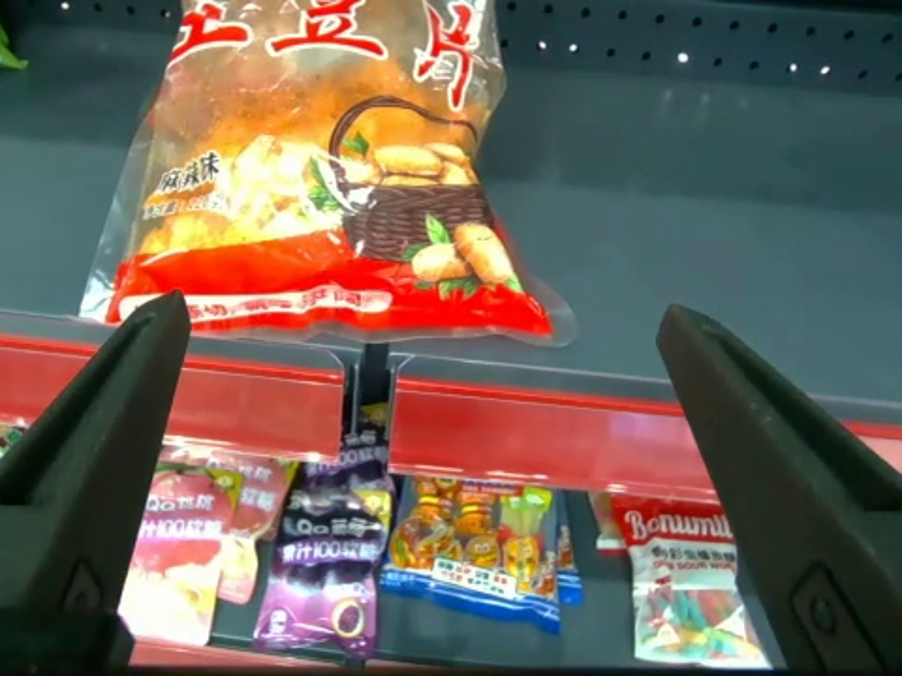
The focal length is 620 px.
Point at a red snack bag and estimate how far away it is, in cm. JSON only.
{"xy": [694, 629], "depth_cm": 54.8}
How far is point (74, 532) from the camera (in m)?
0.075
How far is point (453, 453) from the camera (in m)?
0.253
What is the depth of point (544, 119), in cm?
38.5
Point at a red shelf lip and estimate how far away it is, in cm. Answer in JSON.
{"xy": [611, 442], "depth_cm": 24.4}
